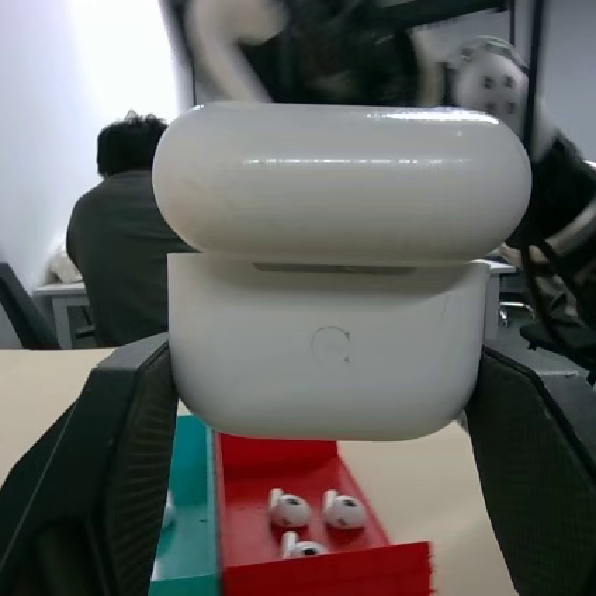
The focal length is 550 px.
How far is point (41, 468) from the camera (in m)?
0.064
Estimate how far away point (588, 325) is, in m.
0.336
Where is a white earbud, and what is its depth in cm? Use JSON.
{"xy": [343, 512], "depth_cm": 28.6}
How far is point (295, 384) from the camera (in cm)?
8.7
